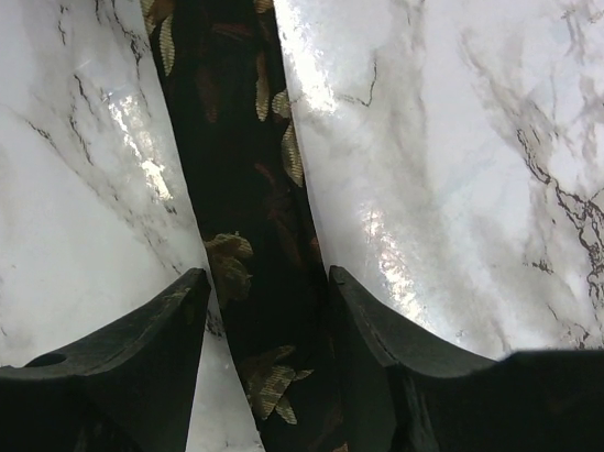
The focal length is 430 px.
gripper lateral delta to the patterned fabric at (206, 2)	left by 1.8 centimetres
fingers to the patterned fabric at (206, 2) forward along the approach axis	5.8 centimetres
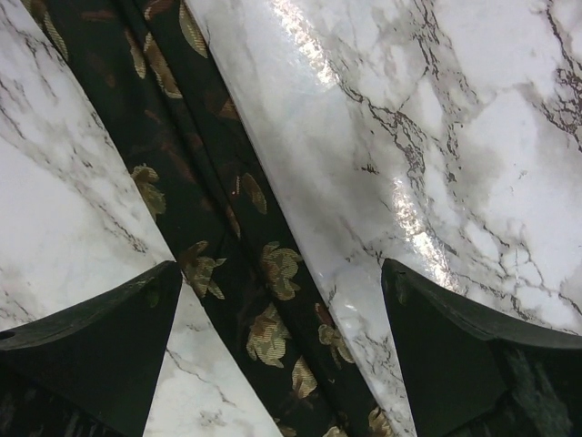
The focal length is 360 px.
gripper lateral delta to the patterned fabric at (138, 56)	left by 5.6 centimetres
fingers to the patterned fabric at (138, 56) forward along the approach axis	6.3 centimetres
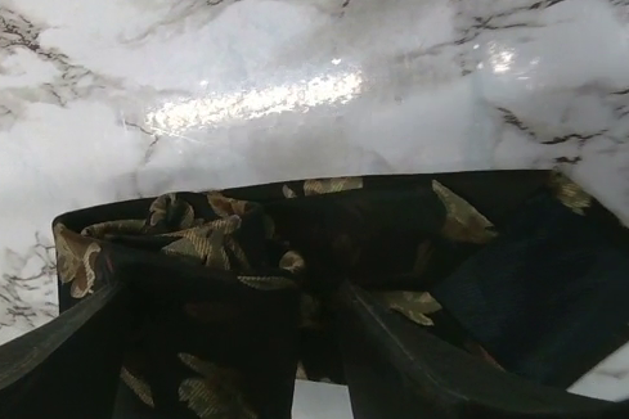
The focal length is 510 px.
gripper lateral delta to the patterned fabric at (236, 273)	right by 0.2 centimetres
